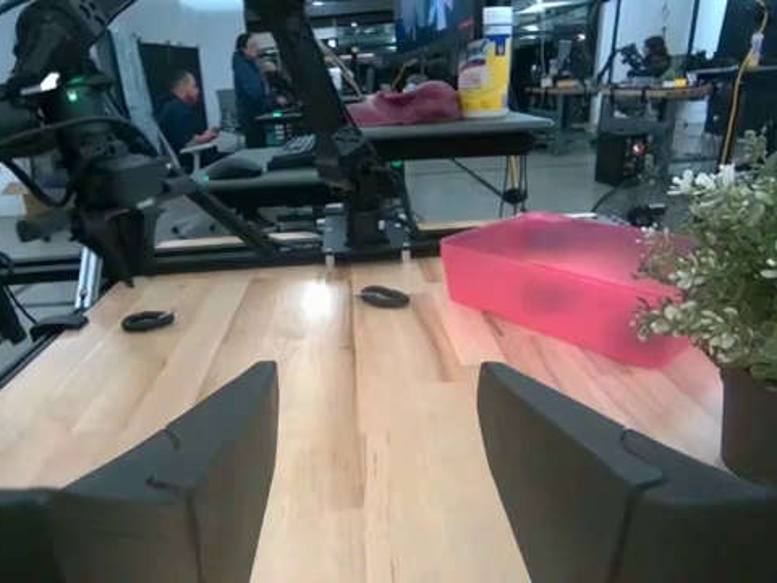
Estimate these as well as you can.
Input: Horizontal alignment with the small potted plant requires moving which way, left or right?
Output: I'm going with right.
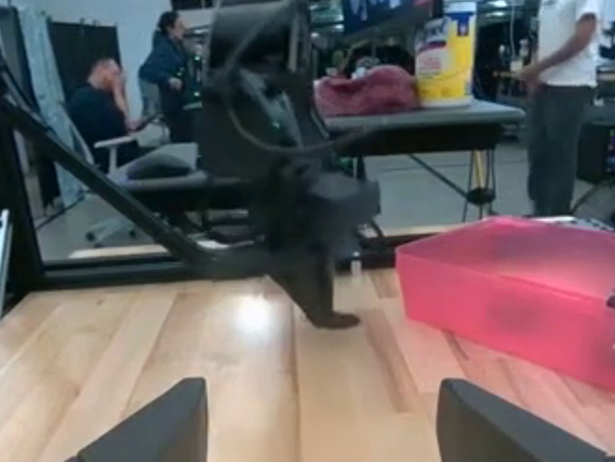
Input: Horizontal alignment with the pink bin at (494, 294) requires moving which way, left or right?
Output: I'm going with right.
